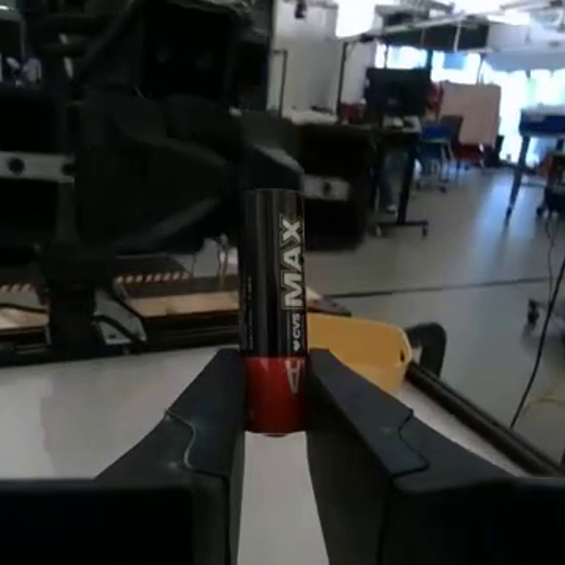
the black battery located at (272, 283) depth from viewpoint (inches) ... 3.8
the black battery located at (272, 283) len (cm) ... 4.7
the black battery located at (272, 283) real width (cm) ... 1.3
